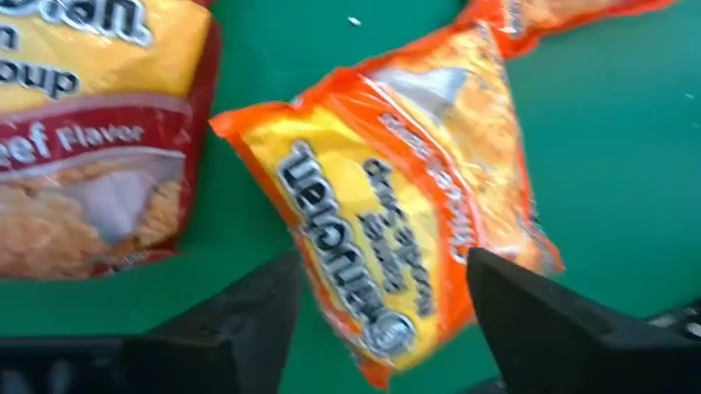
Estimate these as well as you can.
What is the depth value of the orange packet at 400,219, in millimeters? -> Looks like 132 mm.
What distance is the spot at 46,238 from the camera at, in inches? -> I'd say 4.6 in.
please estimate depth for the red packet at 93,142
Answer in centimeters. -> Close to 11.6 cm.
